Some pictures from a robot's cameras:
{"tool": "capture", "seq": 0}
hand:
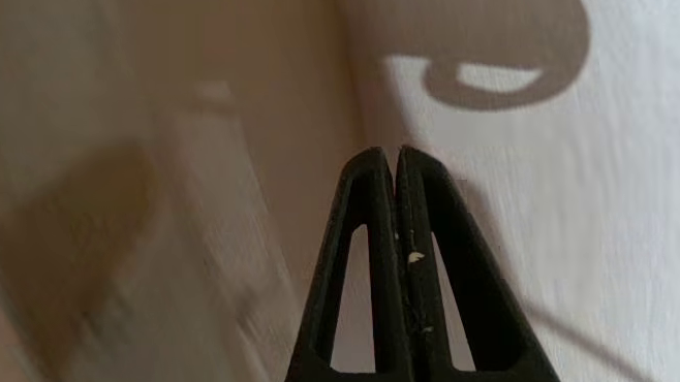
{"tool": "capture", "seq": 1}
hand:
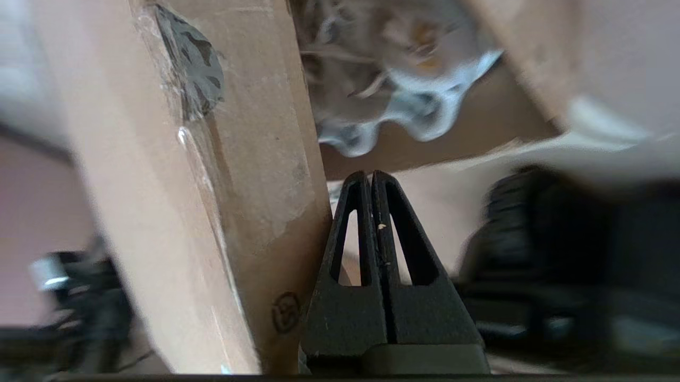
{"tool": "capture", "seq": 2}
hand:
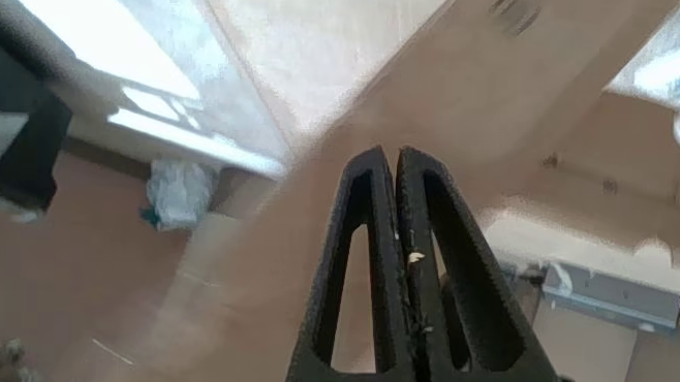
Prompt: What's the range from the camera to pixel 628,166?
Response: 18.3 in

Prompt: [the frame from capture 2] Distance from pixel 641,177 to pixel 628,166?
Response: 0.4 in

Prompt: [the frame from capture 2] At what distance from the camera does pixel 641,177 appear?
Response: 18.3 in

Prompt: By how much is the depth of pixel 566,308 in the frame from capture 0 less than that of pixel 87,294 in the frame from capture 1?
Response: 5.6 in

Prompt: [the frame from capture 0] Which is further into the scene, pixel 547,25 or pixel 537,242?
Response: Pixel 537,242

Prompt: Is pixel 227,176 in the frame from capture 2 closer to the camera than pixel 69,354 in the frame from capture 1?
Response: No

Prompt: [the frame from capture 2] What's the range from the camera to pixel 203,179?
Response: 58.0 in

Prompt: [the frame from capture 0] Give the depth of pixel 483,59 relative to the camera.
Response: 7.8 in

